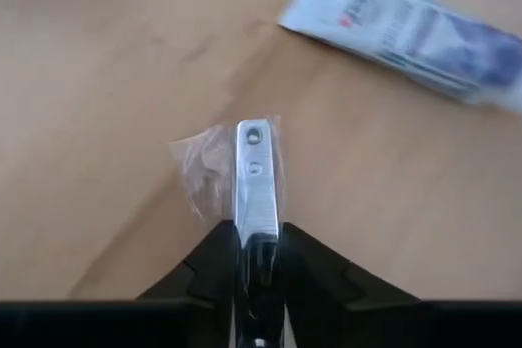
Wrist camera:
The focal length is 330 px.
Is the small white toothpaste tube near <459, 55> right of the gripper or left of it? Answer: right
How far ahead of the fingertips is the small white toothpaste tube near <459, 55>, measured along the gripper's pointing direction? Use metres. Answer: about 0.017 m
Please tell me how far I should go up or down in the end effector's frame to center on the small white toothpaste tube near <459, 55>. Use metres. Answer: 0.059 m up
